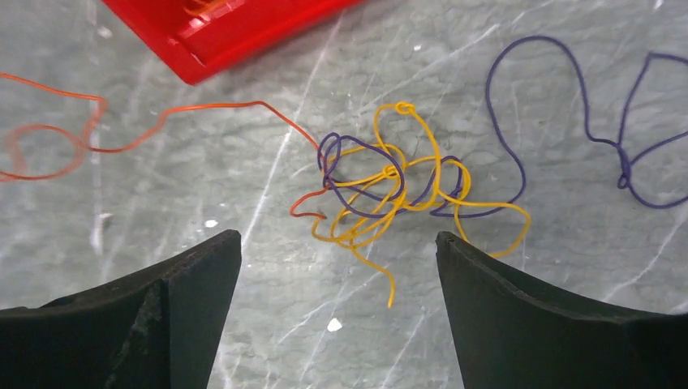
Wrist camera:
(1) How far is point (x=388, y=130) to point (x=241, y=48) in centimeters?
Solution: 9.4 cm
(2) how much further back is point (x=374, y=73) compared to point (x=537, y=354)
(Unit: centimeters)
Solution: 14.3 cm
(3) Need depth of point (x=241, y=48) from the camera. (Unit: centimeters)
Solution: 18.6 cm
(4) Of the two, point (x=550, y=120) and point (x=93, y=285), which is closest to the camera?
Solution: point (x=550, y=120)
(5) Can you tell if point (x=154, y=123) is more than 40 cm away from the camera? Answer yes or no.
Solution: no
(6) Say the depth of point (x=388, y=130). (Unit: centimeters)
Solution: 21.4 cm
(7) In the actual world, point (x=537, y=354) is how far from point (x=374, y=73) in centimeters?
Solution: 17.7 cm
